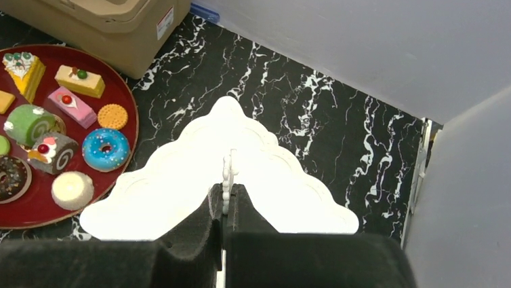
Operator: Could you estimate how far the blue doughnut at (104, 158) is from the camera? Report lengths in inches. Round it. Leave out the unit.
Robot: 17
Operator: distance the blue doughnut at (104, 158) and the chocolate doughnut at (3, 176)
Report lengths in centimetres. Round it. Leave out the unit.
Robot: 14
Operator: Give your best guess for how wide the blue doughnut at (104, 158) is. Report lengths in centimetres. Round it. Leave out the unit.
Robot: 7
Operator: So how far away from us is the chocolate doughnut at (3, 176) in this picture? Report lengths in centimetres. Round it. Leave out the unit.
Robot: 42
